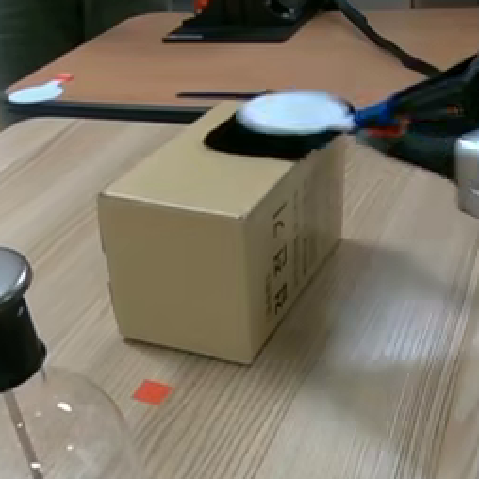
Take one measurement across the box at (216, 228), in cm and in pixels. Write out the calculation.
True size ≈ 12.4 cm
Edges: (190, 349), (233, 154)
Apparent size = √((233 - 190)² + (349 - 154)²) = 200 px
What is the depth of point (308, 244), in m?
0.51
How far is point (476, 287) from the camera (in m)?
0.51
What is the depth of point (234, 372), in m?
0.46
